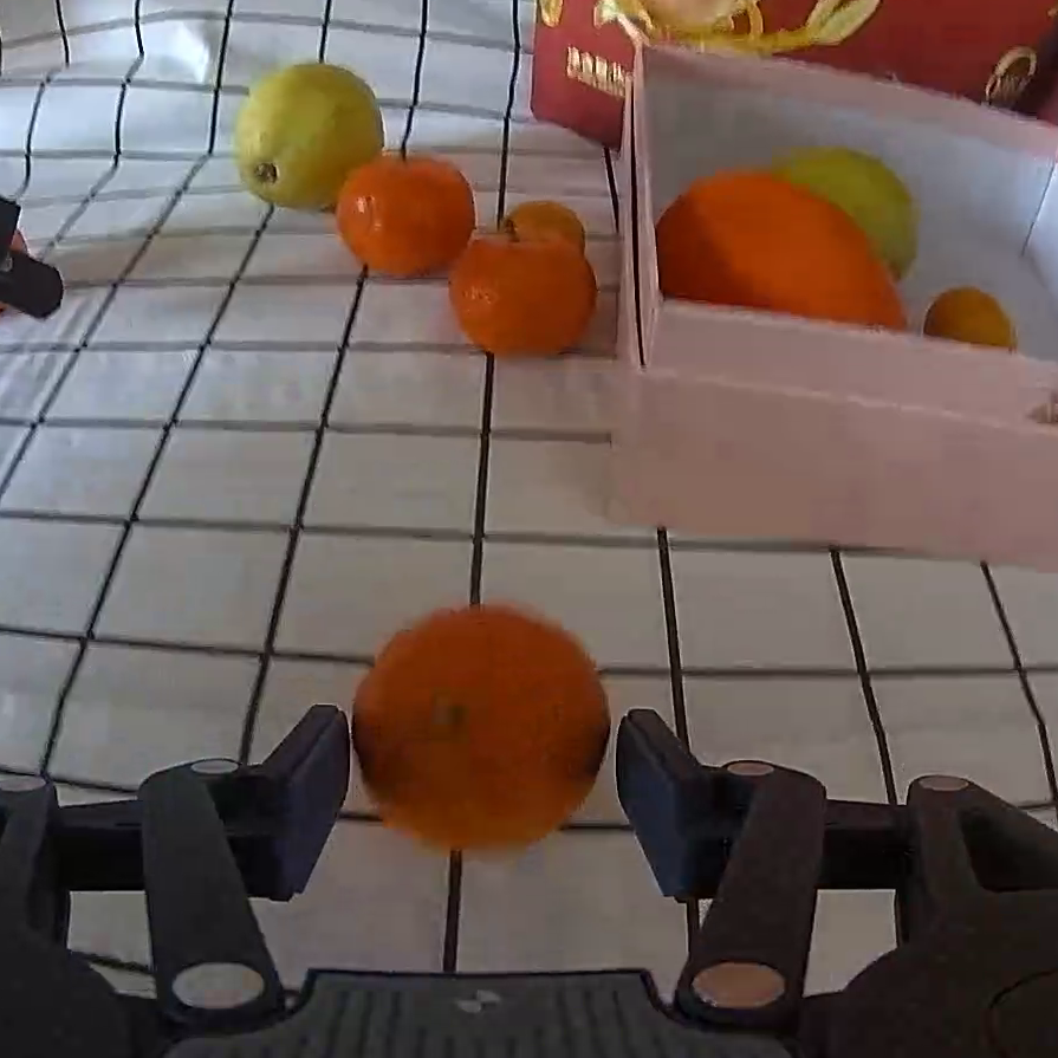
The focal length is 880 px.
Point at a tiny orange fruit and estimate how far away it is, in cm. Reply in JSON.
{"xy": [407, 215], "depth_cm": 28.0}
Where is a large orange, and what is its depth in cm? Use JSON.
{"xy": [479, 716], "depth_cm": 11.9}
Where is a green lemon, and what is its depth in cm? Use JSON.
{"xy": [307, 124], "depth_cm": 29.7}
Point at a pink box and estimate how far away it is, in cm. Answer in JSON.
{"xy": [754, 423], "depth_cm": 19.5}
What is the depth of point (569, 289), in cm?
25.4
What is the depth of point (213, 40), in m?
0.36
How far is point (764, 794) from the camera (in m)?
0.09
